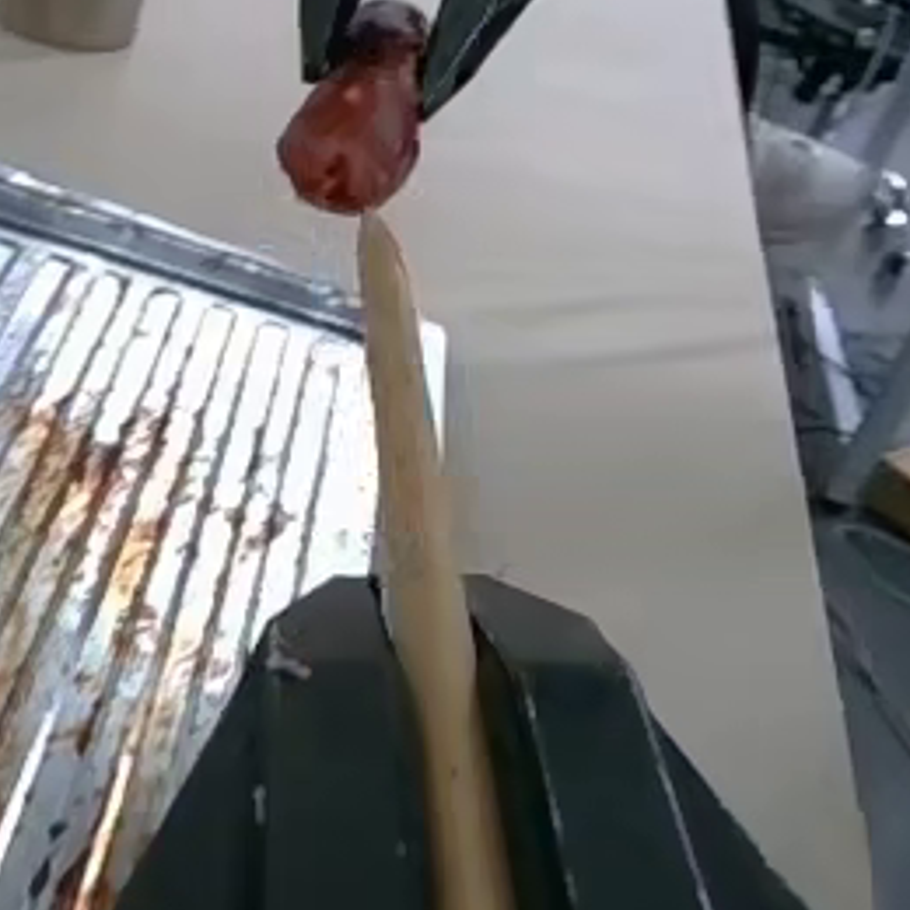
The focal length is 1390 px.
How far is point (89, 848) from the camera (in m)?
0.19
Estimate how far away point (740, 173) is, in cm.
52.4
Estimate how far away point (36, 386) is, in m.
0.28
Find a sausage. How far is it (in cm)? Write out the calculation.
Pixel: (348, 148)
Edges: (322, 81), (418, 140)
Apparent size = sqrt((418 - 322)^2 + (140 - 81)^2) = 113 px
Real size: about 1.7 cm
Distance = focal length * real size / apparent size = 1390 * 1.7 / 113 = 20.9 cm
